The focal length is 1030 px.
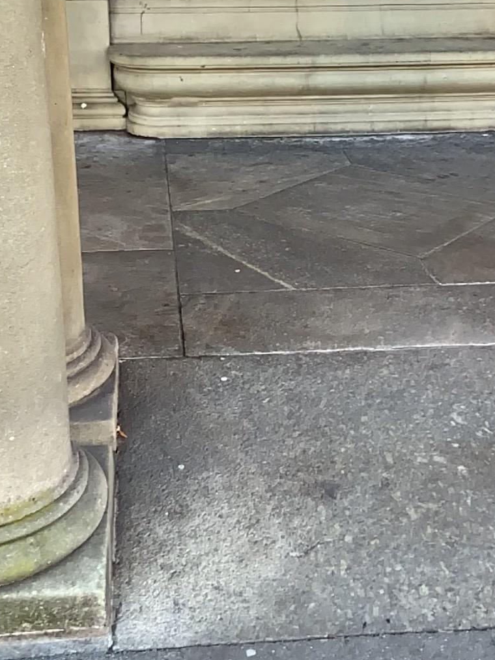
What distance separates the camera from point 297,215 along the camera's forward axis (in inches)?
181

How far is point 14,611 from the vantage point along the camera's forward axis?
2.16 meters

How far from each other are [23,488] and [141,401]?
0.92 meters

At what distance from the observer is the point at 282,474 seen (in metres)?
2.74

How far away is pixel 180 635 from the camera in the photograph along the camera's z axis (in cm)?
219

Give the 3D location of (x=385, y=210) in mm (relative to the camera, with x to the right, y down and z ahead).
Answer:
(625, -541, 4663)

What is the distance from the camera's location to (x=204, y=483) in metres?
2.69

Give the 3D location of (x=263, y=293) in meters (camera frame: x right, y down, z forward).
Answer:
(0.06, -0.13, 3.81)

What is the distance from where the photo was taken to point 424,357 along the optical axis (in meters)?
3.35

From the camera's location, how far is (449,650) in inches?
84.7

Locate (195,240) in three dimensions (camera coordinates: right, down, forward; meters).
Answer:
(-0.22, -0.38, 4.33)

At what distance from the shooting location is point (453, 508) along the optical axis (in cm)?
260

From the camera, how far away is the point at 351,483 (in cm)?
270
